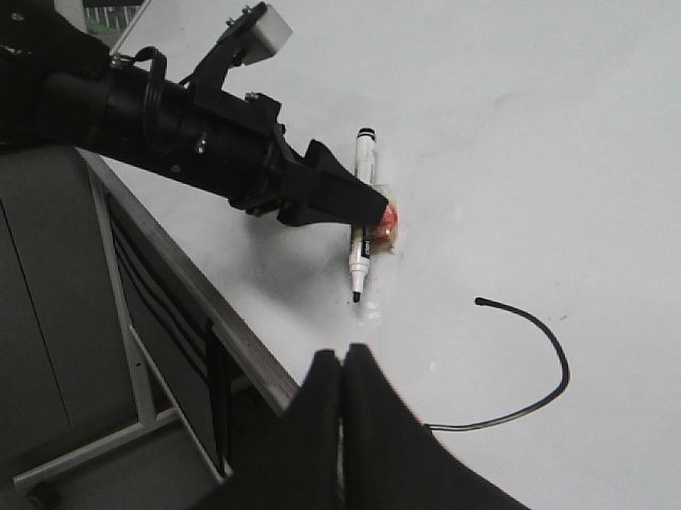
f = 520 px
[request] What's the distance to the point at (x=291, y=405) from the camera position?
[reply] 8.8 cm
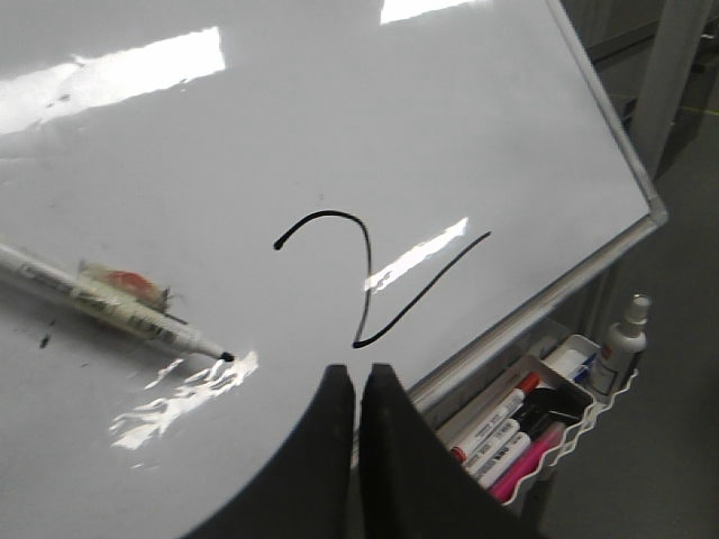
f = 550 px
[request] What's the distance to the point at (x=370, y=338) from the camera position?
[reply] 36.2 cm
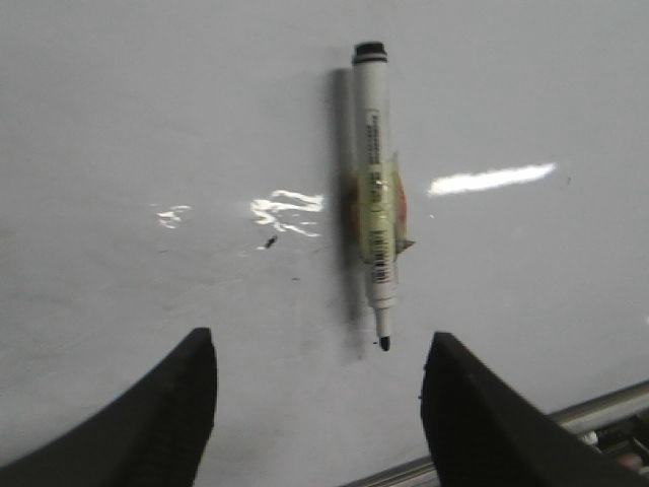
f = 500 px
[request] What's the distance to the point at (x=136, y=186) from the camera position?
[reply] 20.6 cm
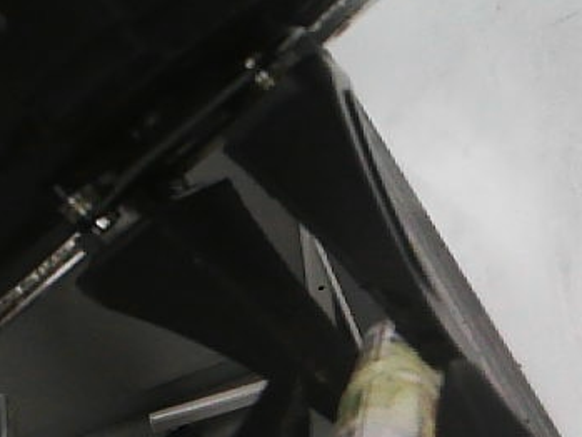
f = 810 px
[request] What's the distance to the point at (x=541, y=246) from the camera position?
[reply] 37.3 cm
